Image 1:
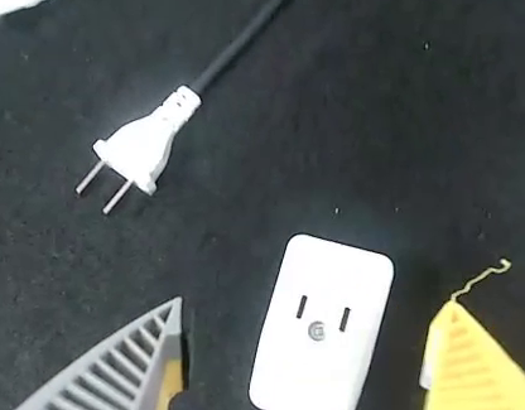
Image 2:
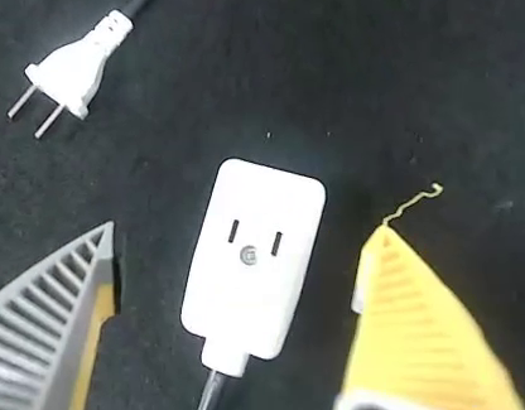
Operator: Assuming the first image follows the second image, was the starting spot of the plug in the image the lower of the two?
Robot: no
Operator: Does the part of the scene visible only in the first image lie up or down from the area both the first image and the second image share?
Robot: up
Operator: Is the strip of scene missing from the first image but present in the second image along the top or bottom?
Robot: bottom
